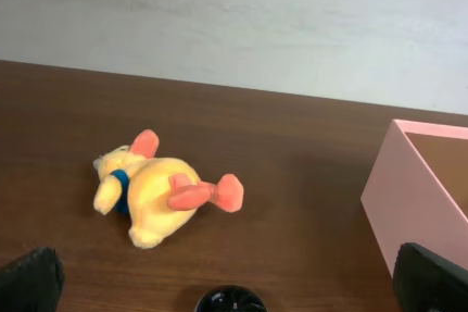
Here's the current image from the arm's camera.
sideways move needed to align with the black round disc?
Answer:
Right by 0.3 centimeters.
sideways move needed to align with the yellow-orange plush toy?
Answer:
Left by 6.1 centimeters.
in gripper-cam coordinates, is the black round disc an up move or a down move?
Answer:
Down.
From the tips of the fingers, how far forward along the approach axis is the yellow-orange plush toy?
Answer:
17.6 centimeters.
